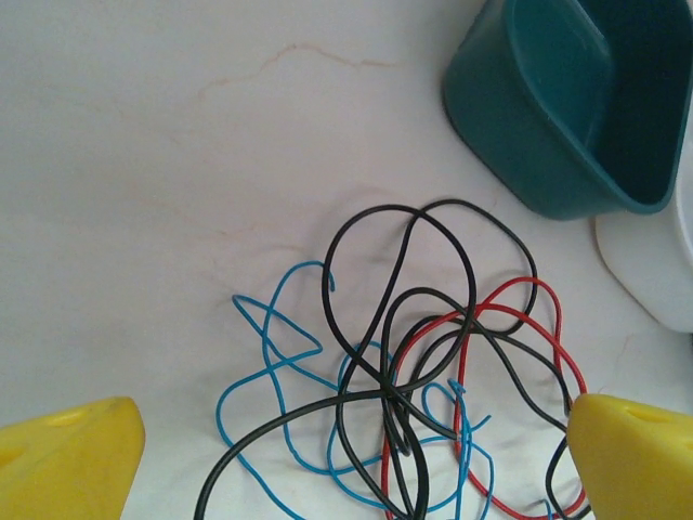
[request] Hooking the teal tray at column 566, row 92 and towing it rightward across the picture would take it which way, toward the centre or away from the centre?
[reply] away from the centre
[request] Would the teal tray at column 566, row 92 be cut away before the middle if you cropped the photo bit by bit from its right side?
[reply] yes
